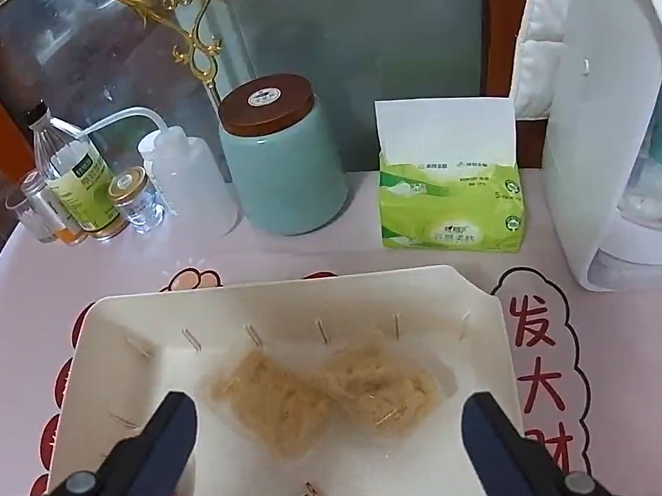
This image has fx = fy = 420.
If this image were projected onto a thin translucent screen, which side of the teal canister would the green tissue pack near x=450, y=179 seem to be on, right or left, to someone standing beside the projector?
Right
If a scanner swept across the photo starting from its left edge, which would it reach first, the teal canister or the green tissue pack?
The teal canister
